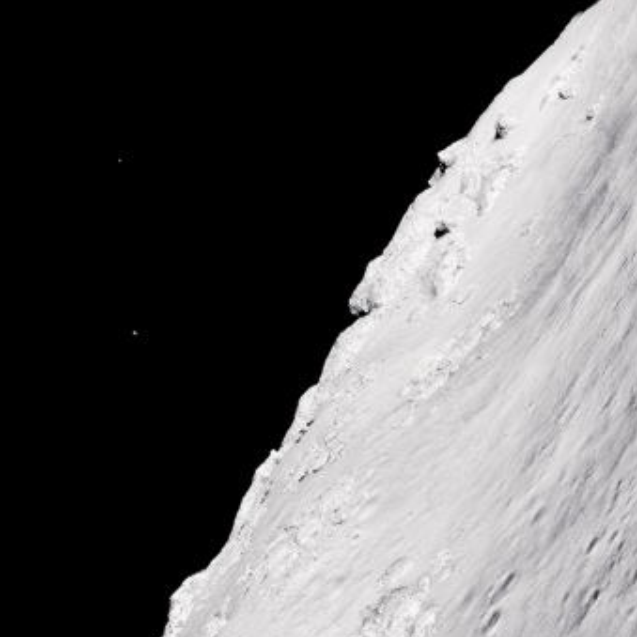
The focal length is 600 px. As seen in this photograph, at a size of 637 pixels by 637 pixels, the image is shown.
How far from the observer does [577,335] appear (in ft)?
79.5

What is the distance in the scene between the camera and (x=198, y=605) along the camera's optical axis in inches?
1634

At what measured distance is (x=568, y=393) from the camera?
2146 centimetres

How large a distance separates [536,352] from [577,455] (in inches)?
410

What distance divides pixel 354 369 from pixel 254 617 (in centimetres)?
3293

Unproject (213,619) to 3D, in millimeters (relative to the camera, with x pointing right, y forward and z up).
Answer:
(-6054, 34188, -17157)

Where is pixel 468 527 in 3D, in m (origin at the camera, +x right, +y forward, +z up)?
(5.14, 21.12, -7.18)

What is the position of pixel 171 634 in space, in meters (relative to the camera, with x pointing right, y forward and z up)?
(-10.99, 44.50, -23.54)

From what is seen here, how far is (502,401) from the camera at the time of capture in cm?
2685

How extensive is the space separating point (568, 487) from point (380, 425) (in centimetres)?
2135

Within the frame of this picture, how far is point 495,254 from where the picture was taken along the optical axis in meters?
55.5

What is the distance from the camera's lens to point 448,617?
706 inches

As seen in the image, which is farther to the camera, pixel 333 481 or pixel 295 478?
pixel 295 478

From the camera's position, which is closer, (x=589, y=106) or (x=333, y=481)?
(x=333, y=481)

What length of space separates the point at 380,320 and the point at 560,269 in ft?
127

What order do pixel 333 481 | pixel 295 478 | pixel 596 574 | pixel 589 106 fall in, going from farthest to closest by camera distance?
pixel 589 106, pixel 295 478, pixel 333 481, pixel 596 574

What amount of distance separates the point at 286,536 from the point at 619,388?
2299 centimetres

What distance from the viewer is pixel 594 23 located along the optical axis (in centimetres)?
7898

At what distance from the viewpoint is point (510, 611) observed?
1533 centimetres

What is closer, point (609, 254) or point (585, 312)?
point (585, 312)

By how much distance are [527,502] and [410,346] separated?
108ft

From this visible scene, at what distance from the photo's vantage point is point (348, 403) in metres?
50.5

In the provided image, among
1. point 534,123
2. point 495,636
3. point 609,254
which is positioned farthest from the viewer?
point 534,123
